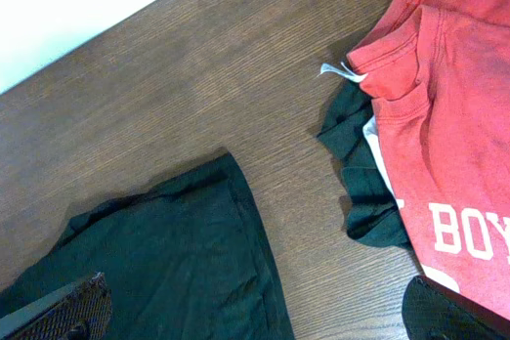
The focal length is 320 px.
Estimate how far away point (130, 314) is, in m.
0.336
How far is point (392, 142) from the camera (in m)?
0.279
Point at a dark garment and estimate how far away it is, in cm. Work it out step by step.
Position in the image: (374, 226)
Edge pixels: (338, 95), (378, 246)
Size in the image = √((378 − 338)² + (246 − 95)²) = 156 px
Physical size ≈ 14.7 cm
Depth = focal length × physical size / size in the image = 320 × 14.7 / 156 = 30.2 cm
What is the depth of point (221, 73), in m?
0.339
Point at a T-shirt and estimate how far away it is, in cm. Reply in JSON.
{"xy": [468, 81], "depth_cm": 26.9}
